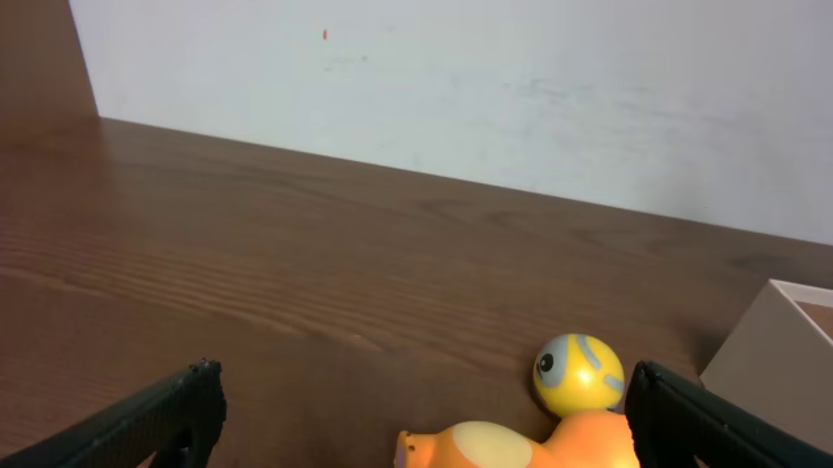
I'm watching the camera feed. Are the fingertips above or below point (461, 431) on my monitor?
Above
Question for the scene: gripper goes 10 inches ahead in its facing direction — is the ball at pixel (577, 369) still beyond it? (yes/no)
No
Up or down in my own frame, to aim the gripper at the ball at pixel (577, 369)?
Down
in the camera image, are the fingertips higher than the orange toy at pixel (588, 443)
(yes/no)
Yes
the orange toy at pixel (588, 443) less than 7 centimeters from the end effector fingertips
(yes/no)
No
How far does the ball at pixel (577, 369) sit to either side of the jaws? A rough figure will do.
Right 10 centimeters
